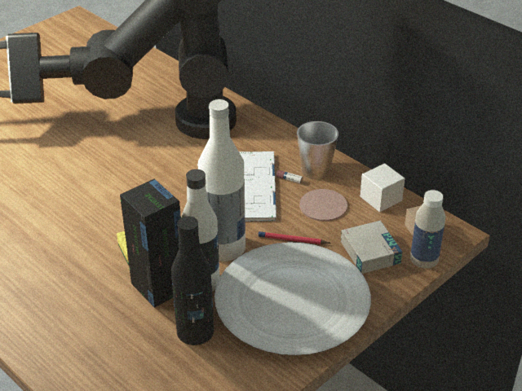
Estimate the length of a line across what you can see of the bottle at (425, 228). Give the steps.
True size ≈ 4.8 cm
Edges: (414, 227), (443, 231)
Apparent size = sqrt((443 - 414)^2 + (231 - 227)^2) = 29 px
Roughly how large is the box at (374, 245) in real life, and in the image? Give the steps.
True size ≈ 8.3 cm
Edges: (347, 253), (394, 240)
Apparent size = sqrt((394 - 347)^2 + (253 - 240)^2) = 49 px
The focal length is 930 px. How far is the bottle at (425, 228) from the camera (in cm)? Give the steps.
Depth = focal length * true size / apparent size = 930 * 4.8 / 29 = 153.9 cm
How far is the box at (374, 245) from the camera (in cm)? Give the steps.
Depth = focal length * true size / apparent size = 930 * 8.3 / 49 = 157.5 cm
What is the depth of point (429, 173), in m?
2.05
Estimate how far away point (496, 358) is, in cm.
217.2
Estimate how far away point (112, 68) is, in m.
1.77
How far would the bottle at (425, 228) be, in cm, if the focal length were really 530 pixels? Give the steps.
Depth = focal length * true size / apparent size = 530 * 4.8 / 29 = 87.7 cm
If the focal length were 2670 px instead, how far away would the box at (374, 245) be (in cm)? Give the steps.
Depth = focal length * true size / apparent size = 2670 * 8.3 / 49 = 452.3 cm
